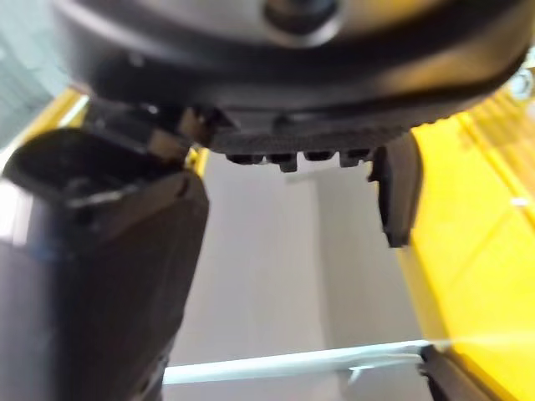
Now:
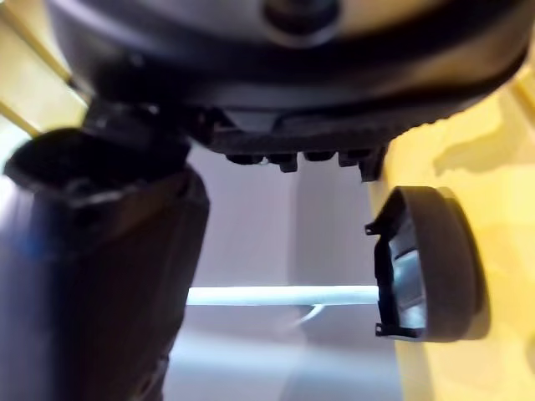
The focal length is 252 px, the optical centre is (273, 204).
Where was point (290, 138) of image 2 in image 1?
on the gripper
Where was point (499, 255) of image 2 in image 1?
[520, 361]
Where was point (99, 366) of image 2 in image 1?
on the gripper
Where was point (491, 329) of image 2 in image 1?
out of view
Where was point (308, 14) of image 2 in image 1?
on the gripper
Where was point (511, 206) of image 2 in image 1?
[522, 326]
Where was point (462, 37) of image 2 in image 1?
on the gripper
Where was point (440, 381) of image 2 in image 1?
out of view
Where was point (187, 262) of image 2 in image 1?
on the gripper
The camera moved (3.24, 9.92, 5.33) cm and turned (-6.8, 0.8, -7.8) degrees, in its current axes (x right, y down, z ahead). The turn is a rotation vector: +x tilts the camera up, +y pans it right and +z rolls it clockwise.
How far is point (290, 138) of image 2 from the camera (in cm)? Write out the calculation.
In image 1: it moves with the camera, so can't triangulate
Depth ≈ 6.6 cm
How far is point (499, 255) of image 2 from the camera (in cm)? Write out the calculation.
In image 1: (520, 361)
Lens distortion: too large to triangulate
Depth ≈ 17.2 cm
